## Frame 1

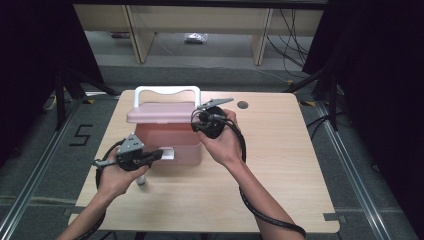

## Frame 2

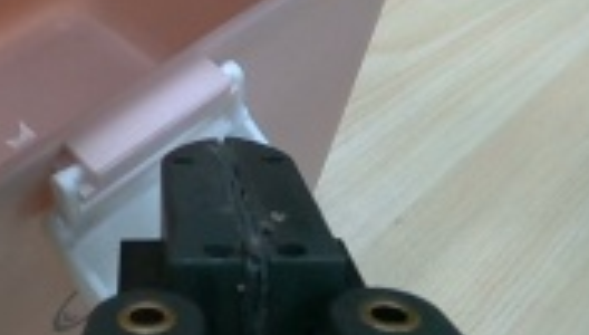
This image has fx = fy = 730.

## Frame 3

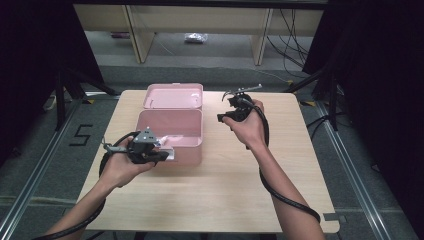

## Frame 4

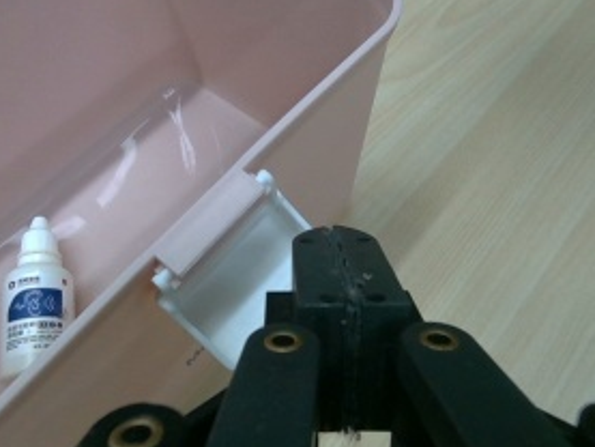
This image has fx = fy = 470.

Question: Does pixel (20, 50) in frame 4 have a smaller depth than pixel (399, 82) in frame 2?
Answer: Yes.

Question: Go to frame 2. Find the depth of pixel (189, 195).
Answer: 90mm.

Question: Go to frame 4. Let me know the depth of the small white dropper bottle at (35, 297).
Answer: 207mm.

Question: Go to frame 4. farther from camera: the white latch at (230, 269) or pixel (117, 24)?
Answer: Pixel (117, 24).

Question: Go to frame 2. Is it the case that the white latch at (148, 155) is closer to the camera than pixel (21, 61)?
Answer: Yes.

